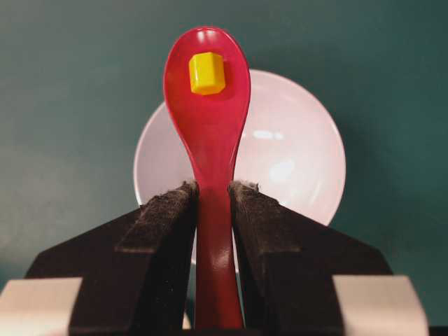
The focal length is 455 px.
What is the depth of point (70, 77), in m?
0.44
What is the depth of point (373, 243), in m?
0.37
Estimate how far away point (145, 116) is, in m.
0.42
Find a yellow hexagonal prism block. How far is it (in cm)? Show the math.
Position in the image: (208, 73)
Edges: (205, 53), (209, 94)
Apparent size = sqrt((209 - 205)**2 + (94 - 53)**2) = 41 px
Real size ~ 1.4 cm
Depth = focal length * real size / apparent size = 455 * 1.4 / 41 = 15.5 cm
